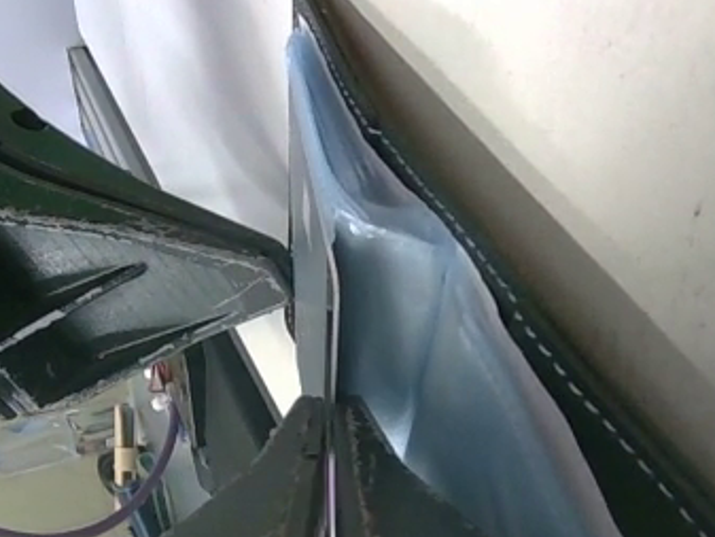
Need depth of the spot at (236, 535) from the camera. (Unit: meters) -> about 0.082m
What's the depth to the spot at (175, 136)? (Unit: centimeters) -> about 35.3cm
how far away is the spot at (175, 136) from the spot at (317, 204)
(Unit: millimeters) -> about 221mm
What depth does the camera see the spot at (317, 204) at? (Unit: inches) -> about 5.8in
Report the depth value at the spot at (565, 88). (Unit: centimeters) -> about 10.6cm
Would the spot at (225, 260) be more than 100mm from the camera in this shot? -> yes
